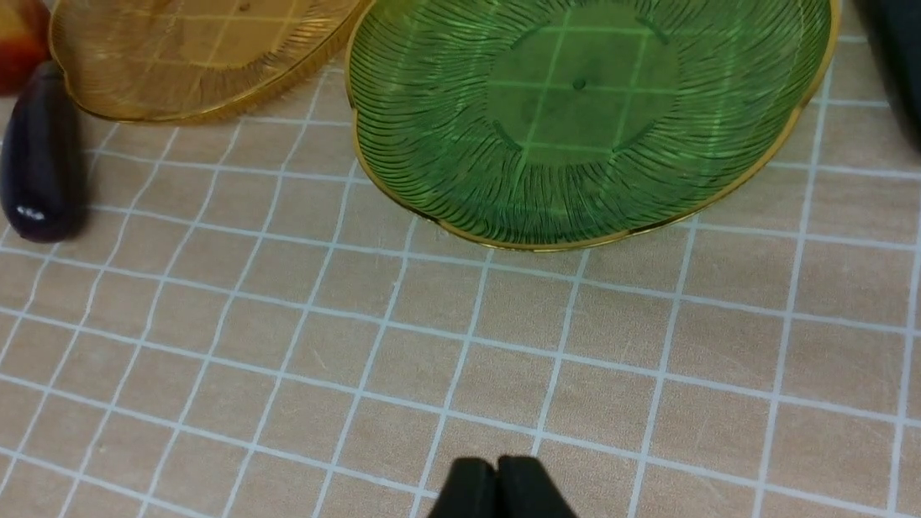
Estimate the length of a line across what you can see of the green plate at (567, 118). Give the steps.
Actual size ≈ 22.2 cm
Opposite edges: (355, 125), (793, 125)
Apparent size = 793 − 355 = 438 px
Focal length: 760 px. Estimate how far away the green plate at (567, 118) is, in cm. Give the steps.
Distance = focal length × actual size / apparent size = 760 × 22.2 / 438 = 38.5 cm
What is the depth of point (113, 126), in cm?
51.6
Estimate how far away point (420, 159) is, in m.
0.42
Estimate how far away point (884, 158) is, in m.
0.36
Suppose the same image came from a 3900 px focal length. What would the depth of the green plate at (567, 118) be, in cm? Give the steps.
Distance = focal length × actual size / apparent size = 3900 × 22.2 / 438 = 197.7 cm
